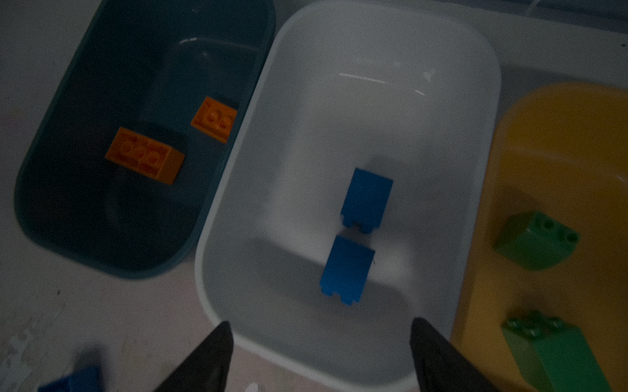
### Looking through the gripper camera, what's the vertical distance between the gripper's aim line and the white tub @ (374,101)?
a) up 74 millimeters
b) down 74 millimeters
a

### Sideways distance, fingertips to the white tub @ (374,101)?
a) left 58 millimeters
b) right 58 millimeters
b

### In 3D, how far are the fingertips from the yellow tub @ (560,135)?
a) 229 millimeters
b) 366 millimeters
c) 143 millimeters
a

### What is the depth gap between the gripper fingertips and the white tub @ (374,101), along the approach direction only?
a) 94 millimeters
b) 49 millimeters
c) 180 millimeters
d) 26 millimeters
c

